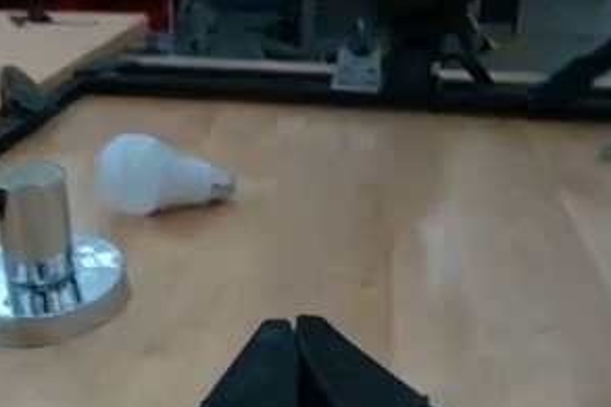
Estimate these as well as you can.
[request] If the left and right halves of the photo were swapped, would the plain white pear-shaped bulb end up in the left half?
[reply] no
[request] To reach the round chrome base disc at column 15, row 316 starting at the plain white pear-shaped bulb, which would be the wrong way to move in the image, right or left?
[reply] right
[request] Printing this photo line by line beginning at the top, would the plain white pear-shaped bulb start printing earlier than the round chrome base disc?
[reply] yes
